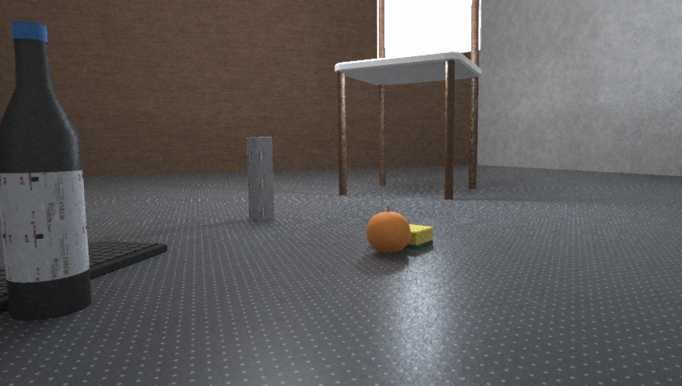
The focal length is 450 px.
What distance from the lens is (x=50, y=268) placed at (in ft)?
1.50

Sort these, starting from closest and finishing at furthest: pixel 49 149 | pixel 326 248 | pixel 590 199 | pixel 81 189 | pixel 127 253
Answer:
pixel 49 149
pixel 81 189
pixel 127 253
pixel 326 248
pixel 590 199

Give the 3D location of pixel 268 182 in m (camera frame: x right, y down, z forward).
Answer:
(-0.174, -0.024, 1.072)

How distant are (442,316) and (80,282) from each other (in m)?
0.39

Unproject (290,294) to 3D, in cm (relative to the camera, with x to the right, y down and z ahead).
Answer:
(-5.9, 11.9, 52.6)

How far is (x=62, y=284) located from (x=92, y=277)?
0.14 m

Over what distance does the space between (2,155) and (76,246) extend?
0.11 m

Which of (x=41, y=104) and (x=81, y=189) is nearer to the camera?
(x=41, y=104)

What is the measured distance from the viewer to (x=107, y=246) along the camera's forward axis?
2.378ft

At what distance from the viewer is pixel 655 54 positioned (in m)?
2.37

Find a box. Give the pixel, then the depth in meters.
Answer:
[260,178], 1.057 meters

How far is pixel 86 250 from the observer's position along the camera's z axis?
49.6 centimetres

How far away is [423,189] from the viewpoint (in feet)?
5.83

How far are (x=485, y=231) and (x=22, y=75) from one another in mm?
778

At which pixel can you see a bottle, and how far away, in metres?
[41,191], 0.449 metres

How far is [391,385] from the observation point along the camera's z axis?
323 mm

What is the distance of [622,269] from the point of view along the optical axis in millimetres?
610

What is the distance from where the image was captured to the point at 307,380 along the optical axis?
0.33 metres

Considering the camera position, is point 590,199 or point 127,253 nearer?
point 127,253
